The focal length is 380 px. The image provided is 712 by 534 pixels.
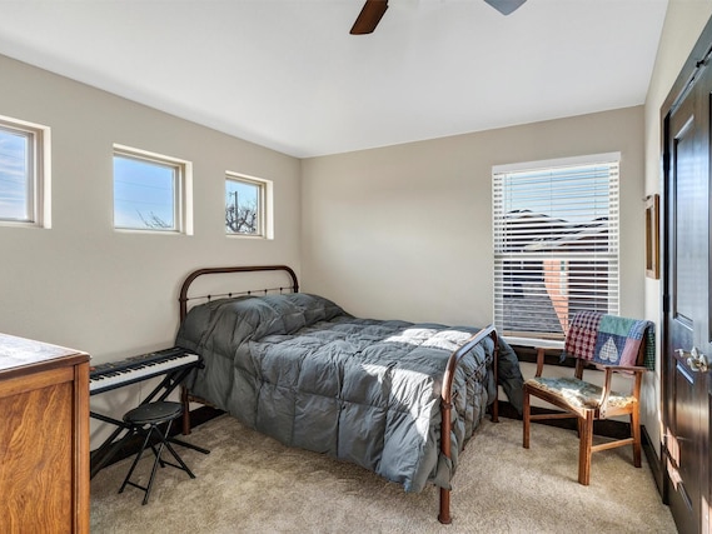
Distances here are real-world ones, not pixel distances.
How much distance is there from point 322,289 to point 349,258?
19.4 inches

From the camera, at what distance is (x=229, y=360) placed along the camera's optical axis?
2827 mm

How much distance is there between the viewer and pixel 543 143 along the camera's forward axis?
10.3 feet

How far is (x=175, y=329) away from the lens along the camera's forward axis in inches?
122

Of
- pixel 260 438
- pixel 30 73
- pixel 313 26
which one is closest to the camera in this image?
pixel 313 26

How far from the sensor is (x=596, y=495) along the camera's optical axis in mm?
2142

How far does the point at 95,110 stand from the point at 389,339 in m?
2.56

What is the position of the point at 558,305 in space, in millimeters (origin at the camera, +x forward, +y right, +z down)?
(3119, 1675, 320)

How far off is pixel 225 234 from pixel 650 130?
11.2 feet

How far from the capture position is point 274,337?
9.76 ft

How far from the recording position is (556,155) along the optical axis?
3.08m

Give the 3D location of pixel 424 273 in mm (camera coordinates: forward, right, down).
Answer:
(3678, 666, 60)

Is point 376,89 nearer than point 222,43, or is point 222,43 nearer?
point 222,43

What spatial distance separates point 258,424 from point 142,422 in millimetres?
694

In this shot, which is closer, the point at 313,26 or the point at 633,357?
the point at 313,26

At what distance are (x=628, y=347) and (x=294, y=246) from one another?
3219 mm

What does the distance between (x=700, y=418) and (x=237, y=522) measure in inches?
84.3

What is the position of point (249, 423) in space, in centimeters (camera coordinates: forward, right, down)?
(264, -73, 107)

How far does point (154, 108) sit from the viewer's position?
2936 millimetres

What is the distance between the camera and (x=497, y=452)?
265cm

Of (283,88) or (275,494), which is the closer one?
(275,494)

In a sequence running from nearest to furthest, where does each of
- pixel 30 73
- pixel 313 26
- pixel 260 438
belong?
pixel 313 26
pixel 30 73
pixel 260 438

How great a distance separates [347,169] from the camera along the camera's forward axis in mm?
4133
